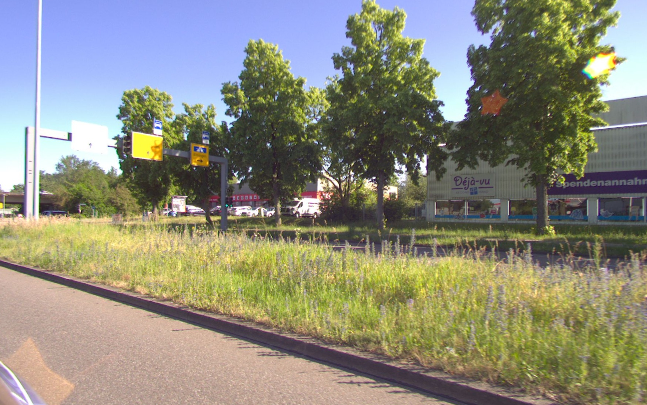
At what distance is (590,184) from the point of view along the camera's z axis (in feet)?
88.0

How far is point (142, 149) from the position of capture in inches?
963

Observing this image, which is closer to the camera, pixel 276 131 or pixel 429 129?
pixel 429 129

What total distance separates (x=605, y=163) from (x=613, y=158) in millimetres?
522

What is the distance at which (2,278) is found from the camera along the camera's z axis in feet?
26.3

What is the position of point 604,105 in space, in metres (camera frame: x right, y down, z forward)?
(14.70, -4.89, 19.71)

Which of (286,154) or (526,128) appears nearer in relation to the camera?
(526,128)

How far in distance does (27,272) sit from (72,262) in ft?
3.60

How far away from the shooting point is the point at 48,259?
9118 millimetres

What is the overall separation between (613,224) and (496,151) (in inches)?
391

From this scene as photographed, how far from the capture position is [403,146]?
86.7 feet

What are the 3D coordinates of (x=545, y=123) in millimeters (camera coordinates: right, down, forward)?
(12081, -4172, 20431)

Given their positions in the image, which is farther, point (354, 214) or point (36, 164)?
point (354, 214)

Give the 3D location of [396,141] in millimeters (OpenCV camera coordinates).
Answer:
(5179, -4211, 26330)

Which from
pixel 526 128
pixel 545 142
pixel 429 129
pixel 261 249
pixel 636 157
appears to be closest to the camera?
pixel 261 249

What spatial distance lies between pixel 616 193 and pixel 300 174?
883 inches

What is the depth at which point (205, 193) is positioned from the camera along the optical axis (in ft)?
125

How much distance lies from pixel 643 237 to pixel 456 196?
1277cm

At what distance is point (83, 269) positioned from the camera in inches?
318

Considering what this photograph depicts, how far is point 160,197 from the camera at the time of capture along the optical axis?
142 ft

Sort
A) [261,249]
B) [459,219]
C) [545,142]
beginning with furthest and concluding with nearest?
[459,219] > [545,142] > [261,249]

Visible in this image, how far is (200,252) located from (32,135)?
17762 mm

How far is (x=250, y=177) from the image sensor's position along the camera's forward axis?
36179 mm
